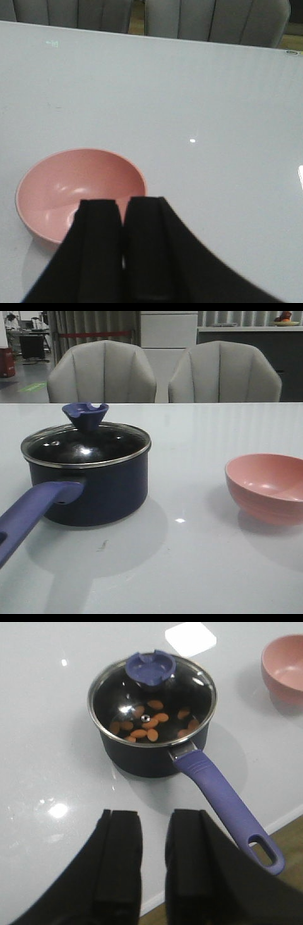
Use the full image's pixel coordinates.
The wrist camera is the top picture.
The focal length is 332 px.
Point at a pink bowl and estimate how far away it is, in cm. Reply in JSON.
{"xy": [70, 182], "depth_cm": 39.5}
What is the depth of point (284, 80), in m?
0.680
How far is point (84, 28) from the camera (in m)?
1.389
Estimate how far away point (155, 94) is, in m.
0.626
